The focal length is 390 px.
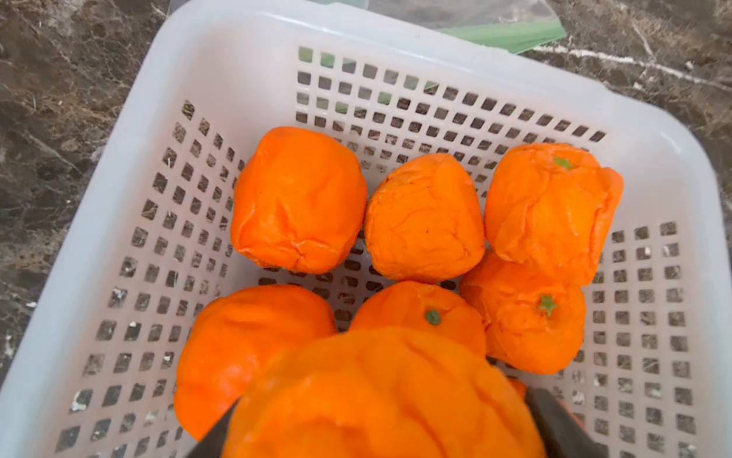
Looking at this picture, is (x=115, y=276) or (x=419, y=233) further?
(x=419, y=233)

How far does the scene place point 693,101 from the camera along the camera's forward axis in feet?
1.081

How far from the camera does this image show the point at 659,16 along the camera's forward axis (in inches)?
13.63

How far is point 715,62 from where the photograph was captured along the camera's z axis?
0.344m

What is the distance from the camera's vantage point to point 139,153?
0.484ft

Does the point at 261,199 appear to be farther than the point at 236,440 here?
Yes

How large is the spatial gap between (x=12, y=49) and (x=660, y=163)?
0.384 metres

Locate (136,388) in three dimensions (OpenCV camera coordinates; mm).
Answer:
(-92, 59, 172)

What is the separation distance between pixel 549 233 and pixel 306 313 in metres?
0.114

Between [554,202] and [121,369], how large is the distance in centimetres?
18.7

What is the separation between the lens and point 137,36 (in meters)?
0.266

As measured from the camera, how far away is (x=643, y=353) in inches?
7.61

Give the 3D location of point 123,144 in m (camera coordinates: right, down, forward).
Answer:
(-0.086, -0.029, 0.145)

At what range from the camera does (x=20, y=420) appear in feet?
0.416

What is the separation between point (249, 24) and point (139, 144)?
67mm

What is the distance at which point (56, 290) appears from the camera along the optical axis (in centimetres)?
13.4

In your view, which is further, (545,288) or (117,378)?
(545,288)
